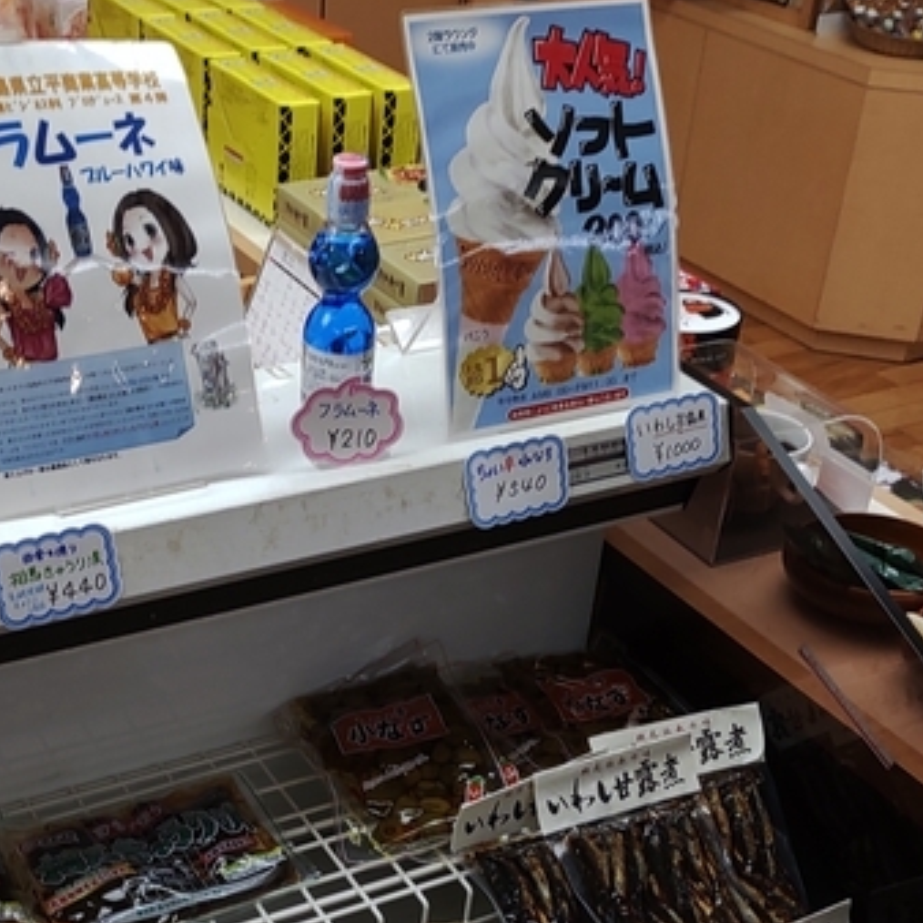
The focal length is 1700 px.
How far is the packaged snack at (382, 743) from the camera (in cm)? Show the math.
Edges: (349, 678), (447, 836)
Physical span ≈ 15.6 cm
Apparent span = sqrt((447 - 349)^2 + (836 - 678)^2) = 186 px
Distance from the camera = focal length * physical span / apparent span = 1700 * 15.6 / 186 = 142.6 cm
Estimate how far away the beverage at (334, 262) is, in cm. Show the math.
Edges: (350, 152), (336, 387)
Physical span ≈ 16.8 cm
Apparent span = sqrt((350 - 336)^2 + (387 - 152)^2) = 235 px
Distance from the camera = focal length * physical span / apparent span = 1700 * 16.8 / 235 = 121.5 cm
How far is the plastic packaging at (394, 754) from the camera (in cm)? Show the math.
Edges: (346, 679), (445, 839)
Physical span ≈ 15.9 cm
Apparent span = sqrt((445 - 346)^2 + (839 - 679)^2) = 188 px
Distance from the camera = focal length * physical span / apparent span = 1700 * 15.9 / 188 = 143.8 cm
